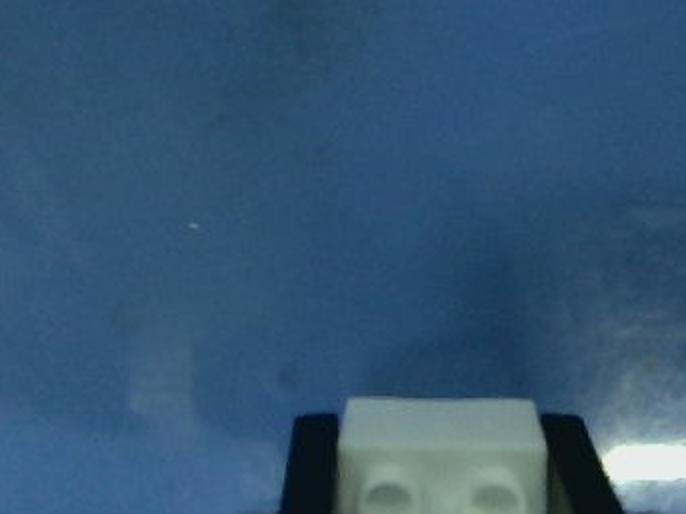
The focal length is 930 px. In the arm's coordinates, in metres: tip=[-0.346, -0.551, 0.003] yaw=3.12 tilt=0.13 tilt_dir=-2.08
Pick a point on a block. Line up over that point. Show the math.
Block: pixel (443, 477)
Where the gripper would land: (447, 462)
Error right in the picture ≈ -0.002 m
Error up in the picture ≈ 0.002 m
Picture right, in the arm's axes = (cos(yaw), sin(yaw)) = (cos(3.12), sin(3.12)) = (-1.000, 0.022)
Picture up, in the arm's axes = (-sin(yaw), cos(yaw)) = (-0.022, -1.000)
Move = error right × picture right + error up × picture up = -0.002 × (-1.000, 0.022) + 0.002 × (-0.022, -1.000) = (0.002, -0.002) m
New position = tip + move = (-0.346, -0.551) + (0.002, -0.002) = (-0.344, -0.553) m
Distance to move = √(0.002² + (-0.002)²) = 0.003 m
Lined up before the move (within 0.02 m)? 0.003 < 0.02, so yes
